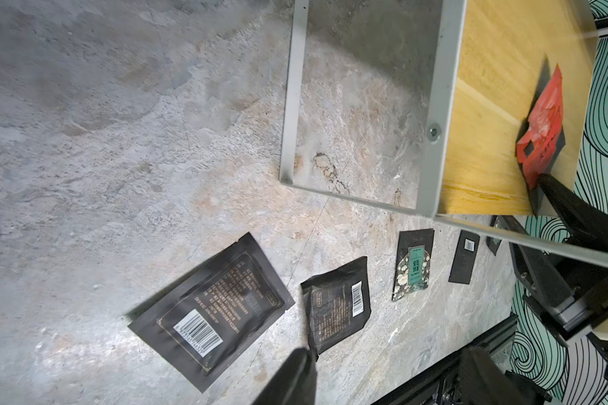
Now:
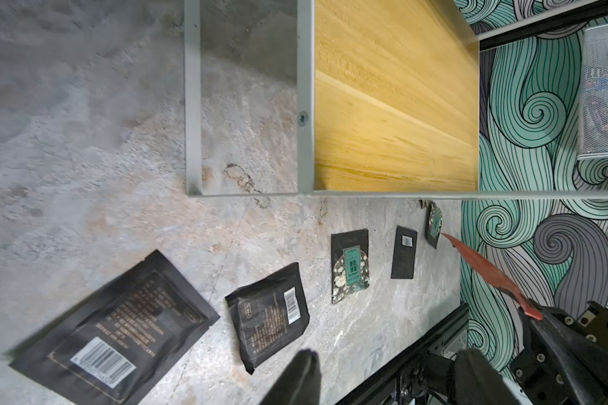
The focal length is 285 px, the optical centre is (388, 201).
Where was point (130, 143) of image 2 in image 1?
[236, 126]
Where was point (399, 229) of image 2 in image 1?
[463, 232]
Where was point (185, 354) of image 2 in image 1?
[263, 334]
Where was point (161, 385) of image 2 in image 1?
[240, 359]
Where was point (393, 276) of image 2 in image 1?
[450, 279]
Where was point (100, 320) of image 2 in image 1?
[199, 294]
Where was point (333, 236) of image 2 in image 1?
[401, 234]
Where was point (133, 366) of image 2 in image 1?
[220, 339]
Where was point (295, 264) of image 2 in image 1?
[364, 258]
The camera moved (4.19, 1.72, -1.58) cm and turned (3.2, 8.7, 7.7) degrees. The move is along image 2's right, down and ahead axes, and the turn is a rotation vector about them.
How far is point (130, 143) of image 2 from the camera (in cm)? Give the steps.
In image 1: (236, 126)
Lens distortion: small
Corrected for the turn = (236, 126) rotated by (-3.2, -8.7, -7.7) degrees = (169, 162)
Shift in x = 169 − 130 = 39 px
Pixels from centre = 169 − 388 = -219 px
Depth = (focal length × move right − pixels from centre × move ahead) ÷ shift = (285 × 4.19 − (-219) × (-1.58)) ÷ 39 = (1194.15 − 346.02) ÷ 39 = 848.13 ÷ 39 = 21.7 cm
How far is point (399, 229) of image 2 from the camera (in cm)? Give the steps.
In image 1: (463, 232)
Lens distortion: small
Corrected for the turn = (463, 232) rotated by (-3.2, -8.7, -7.7) degrees = (423, 240)
Shift in x = 423 − 399 = 24 px
Pixels from centre = 423 − 388 = 35 px
Depth = (focal length × move right − pixels from centre × move ahead) ÷ shift = (285 × 4.19 − 35 × (-1.58)) ÷ 24 = (1194.15 − (-55.3)) ÷ 24 = 1249.45 ÷ 24 = 52.1 cm
